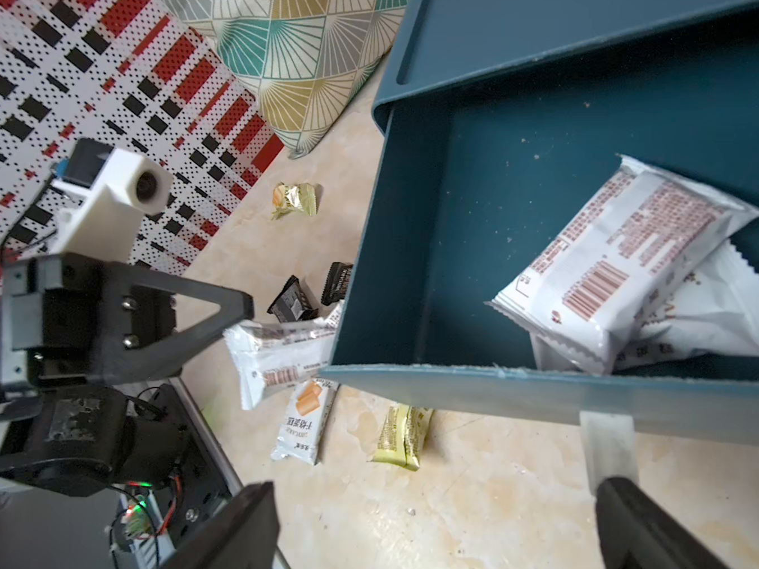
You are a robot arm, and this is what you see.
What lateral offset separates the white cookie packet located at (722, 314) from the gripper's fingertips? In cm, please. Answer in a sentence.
The off-center distance of the white cookie packet located at (722, 314) from the gripper centerline is 10.0 centimeters right.
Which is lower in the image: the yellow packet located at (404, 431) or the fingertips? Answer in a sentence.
In the image, the fingertips appear lower than the yellow packet located at (404, 431).
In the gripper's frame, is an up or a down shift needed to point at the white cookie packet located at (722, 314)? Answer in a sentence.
In the tool frame, pointing straight at the white cookie packet located at (722, 314) requires the gripper to move up.
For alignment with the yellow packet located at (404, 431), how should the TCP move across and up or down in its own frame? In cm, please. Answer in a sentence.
In the gripper's frame, pointing the fingers straight at the yellow packet located at (404, 431) calls for a shift of 2.4 centimeters left and 14.2 centimeters down.
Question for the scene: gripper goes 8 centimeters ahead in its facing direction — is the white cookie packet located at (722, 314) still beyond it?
no
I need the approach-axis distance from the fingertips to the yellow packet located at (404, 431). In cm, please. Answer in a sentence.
The along-axis distance from the fingertips to the yellow packet located at (404, 431) works out to 16.8 centimeters.
